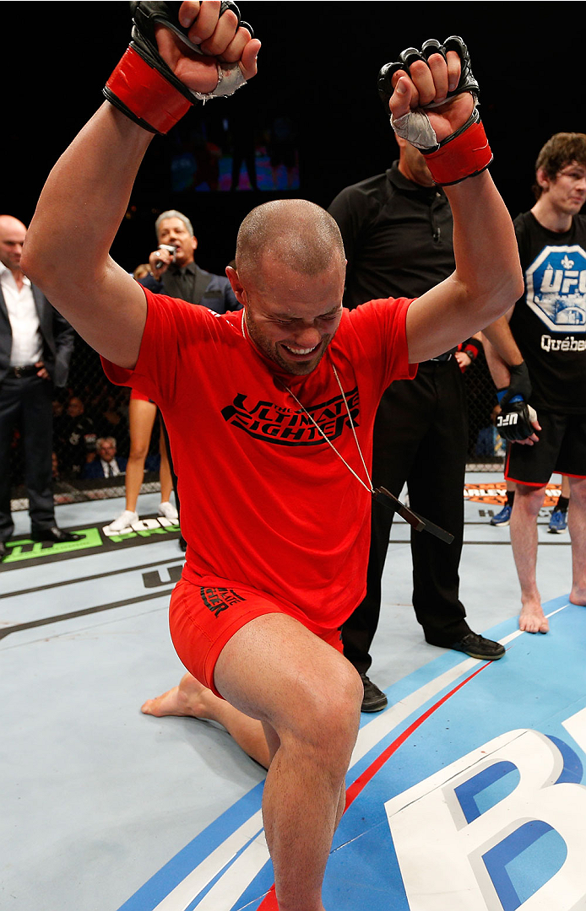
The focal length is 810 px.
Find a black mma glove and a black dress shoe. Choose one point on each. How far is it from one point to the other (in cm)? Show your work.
Black mma glove: at (420, 129), depth ~ 124.0 cm
Black dress shoe: at (474, 647), depth ~ 236.0 cm
Offset in the image plane ~ 110.8 cm
Depth offset = 236.0 - 124.0 = 112.0 cm
Total distance = sqrt(offset in the image plane**2 + depth offset**2) = sqrt(110.8**2 + 112.0**2) = 157.5 cm
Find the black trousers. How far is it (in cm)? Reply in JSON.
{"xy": [432, 493], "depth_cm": 231.5}
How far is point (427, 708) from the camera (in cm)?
207.0
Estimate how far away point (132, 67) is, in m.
1.139
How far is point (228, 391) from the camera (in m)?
1.452
